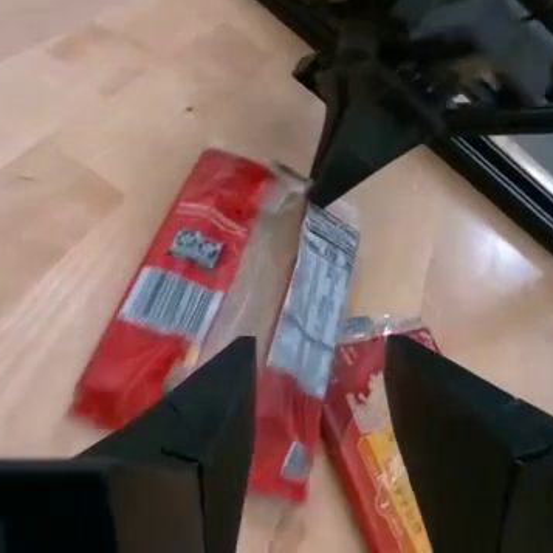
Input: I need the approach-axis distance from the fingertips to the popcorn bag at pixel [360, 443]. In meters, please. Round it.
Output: 0.10 m
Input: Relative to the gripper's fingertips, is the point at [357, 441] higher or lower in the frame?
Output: Lower
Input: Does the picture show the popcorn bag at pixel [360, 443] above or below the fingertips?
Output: Below
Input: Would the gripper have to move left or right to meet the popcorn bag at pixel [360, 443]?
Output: Right
